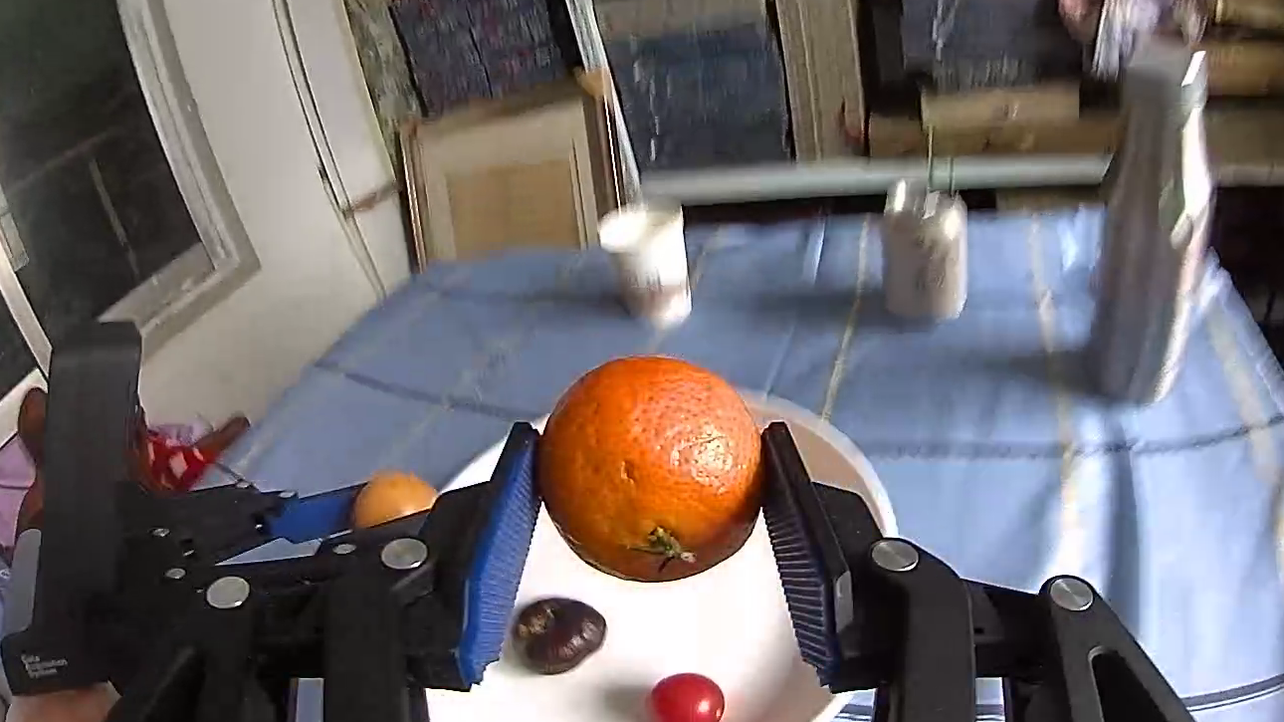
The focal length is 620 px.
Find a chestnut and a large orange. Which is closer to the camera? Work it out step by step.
Chestnut: pixel (559, 633), depth ~ 25.0 cm
Large orange: pixel (654, 466), depth ~ 10.2 cm
Depths: 10.2 < 25.0
Closer to the camera: large orange
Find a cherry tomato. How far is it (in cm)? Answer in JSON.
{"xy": [686, 703], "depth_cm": 20.3}
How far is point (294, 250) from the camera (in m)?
1.357
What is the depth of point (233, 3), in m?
1.126
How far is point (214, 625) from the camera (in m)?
0.053
